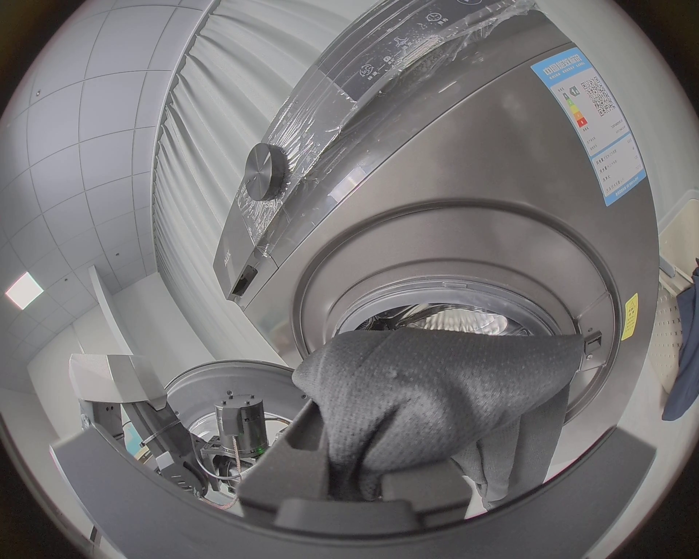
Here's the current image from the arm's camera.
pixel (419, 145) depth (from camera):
4.3 in.
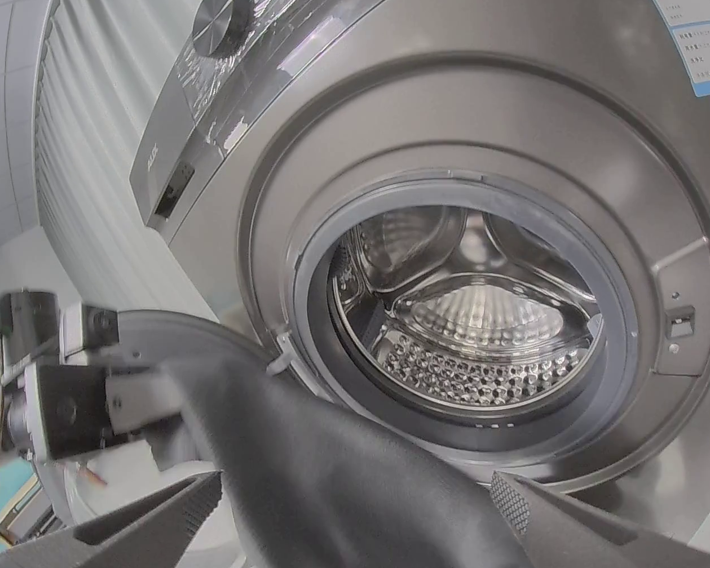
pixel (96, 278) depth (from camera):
88.8 in.
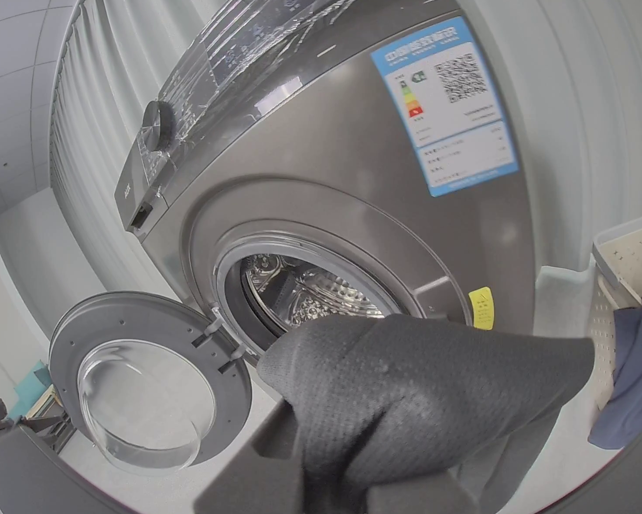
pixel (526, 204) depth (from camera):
5.0 in.
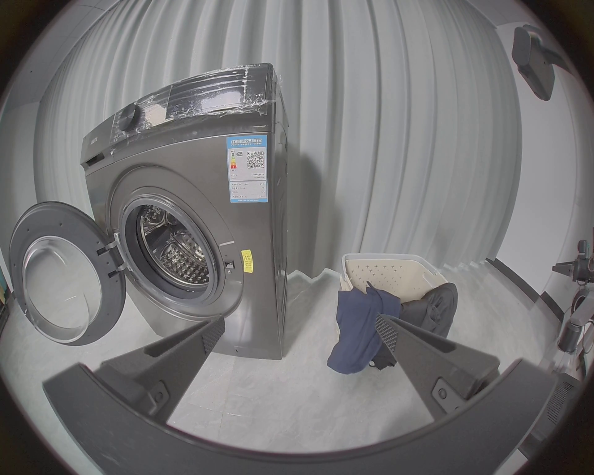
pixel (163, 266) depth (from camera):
17.6 in.
